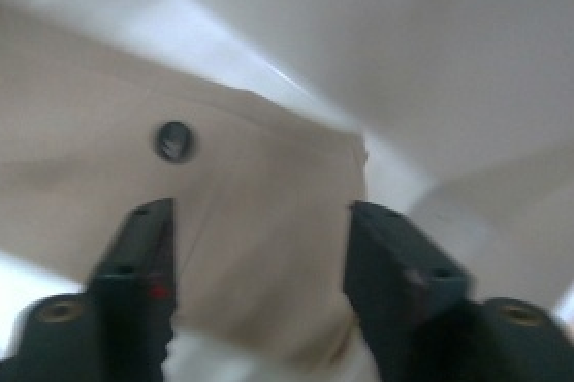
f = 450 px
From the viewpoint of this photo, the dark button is 18.4 cm away.
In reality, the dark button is 1.5 cm wide.
